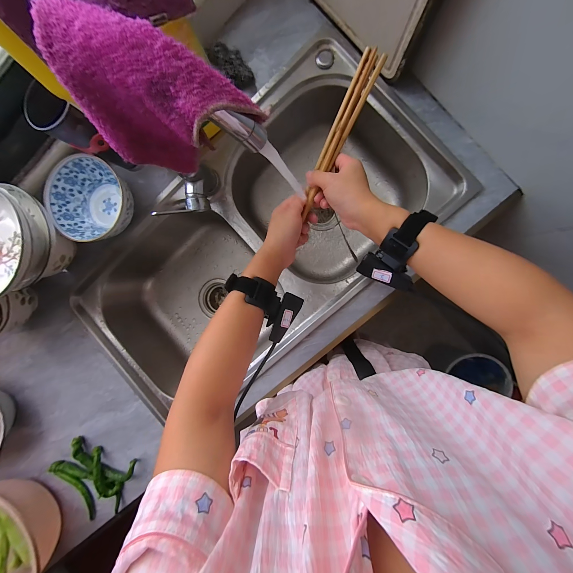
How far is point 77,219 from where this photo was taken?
475mm

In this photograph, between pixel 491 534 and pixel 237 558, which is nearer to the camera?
pixel 491 534

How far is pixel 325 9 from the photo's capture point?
16.61 inches

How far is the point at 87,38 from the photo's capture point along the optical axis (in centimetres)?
13.2

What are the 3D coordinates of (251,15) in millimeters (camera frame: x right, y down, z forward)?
(-65, -503, 447)

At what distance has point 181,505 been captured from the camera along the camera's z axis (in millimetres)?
173

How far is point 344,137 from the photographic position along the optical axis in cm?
32.6

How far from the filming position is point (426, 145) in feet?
1.391

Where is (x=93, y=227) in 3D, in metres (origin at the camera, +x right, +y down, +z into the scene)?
(-0.388, -0.120, 0.484)

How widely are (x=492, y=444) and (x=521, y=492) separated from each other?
30 mm

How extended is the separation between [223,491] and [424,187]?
533mm

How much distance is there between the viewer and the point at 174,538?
0.505 feet

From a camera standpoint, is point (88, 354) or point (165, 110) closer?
point (165, 110)

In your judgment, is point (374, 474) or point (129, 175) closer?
point (374, 474)

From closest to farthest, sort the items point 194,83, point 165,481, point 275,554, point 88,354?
point 194,83
point 275,554
point 165,481
point 88,354

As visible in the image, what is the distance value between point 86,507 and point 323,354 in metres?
0.648

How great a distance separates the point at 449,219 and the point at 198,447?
49.5cm

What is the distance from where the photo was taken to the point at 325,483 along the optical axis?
0.624ft

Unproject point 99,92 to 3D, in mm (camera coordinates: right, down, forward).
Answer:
(-123, -127, 158)

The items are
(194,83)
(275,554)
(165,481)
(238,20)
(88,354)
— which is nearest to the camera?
(194,83)

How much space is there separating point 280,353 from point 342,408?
22.5cm

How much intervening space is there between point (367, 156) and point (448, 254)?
0.421m

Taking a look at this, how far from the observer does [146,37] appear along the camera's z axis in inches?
5.29
